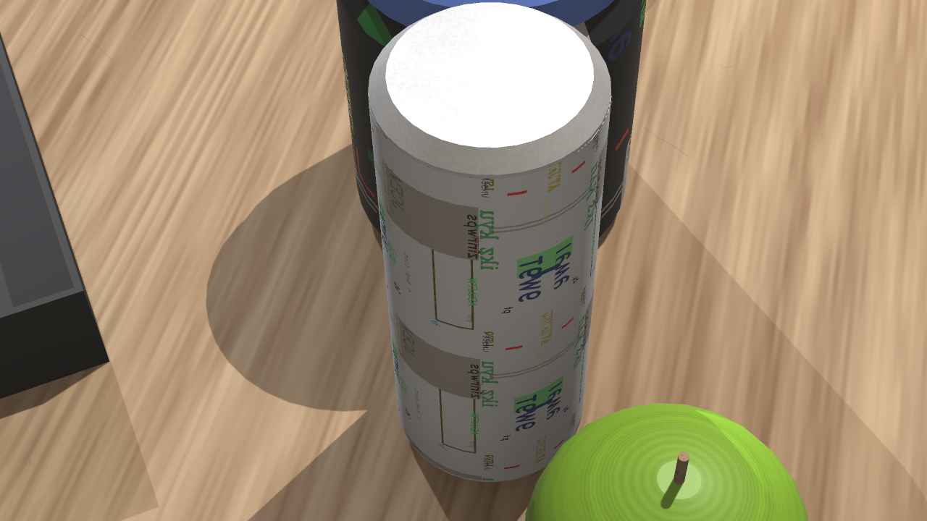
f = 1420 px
Determine whether the can near (489,230) is located at a distance greater than 10 cm from the camera. True or false? True
Could you estimate how much farther the spot at pixel (847,94) is from the camera than the spot at pixel (554,470)? Reply in plain English. Along the optical axis, the spot at pixel (847,94) lies beyond the spot at pixel (554,470) by 14.8 cm.
Which is at less depth: the spot at pixel (744,181) or the spot at pixel (513,6)? Reply in plain English. Looking at the spot at pixel (744,181) and the spot at pixel (513,6), the camera sits closer to the spot at pixel (513,6).
